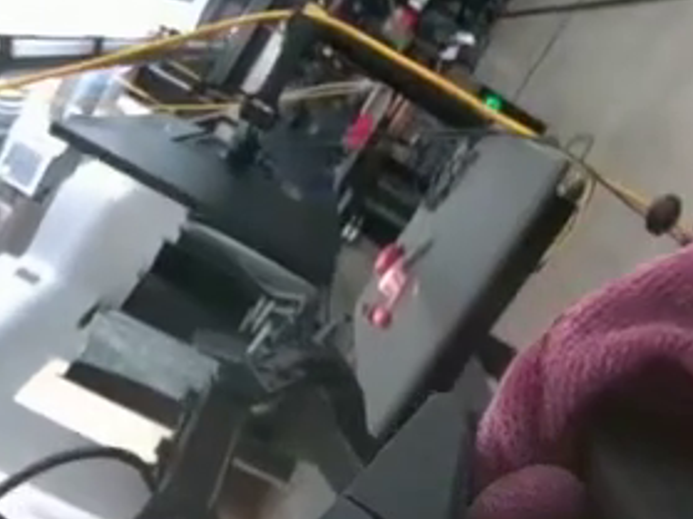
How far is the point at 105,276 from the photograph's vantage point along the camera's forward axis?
6049 millimetres

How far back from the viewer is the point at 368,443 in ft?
2.173

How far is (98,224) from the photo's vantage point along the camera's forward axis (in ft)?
19.886

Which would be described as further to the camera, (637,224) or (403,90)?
(637,224)

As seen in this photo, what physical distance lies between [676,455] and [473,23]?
22.952ft

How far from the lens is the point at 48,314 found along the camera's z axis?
5.936m

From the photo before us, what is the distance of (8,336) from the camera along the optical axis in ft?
19.196

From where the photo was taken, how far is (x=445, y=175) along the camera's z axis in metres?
1.461

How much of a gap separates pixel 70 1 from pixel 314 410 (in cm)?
457.6

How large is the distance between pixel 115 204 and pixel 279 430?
18.679ft

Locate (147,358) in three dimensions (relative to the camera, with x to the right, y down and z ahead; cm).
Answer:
(-132.1, 67.8, 558.1)

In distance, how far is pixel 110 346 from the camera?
18.318 feet

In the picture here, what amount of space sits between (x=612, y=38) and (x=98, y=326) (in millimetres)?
3799

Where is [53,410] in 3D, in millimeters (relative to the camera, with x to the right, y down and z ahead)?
(-1955, 1030, 5615)

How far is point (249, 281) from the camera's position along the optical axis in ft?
20.237

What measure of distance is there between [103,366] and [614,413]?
5.672 meters

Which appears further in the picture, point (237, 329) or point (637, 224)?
point (237, 329)

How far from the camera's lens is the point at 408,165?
3.911m

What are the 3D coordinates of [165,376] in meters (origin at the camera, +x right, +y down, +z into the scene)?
(-1.196, 0.789, 5.525)

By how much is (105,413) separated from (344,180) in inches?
110.59

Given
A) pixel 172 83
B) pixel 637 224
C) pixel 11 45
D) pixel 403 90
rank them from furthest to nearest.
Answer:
1. pixel 172 83
2. pixel 11 45
3. pixel 637 224
4. pixel 403 90

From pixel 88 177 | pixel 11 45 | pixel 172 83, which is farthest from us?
pixel 88 177
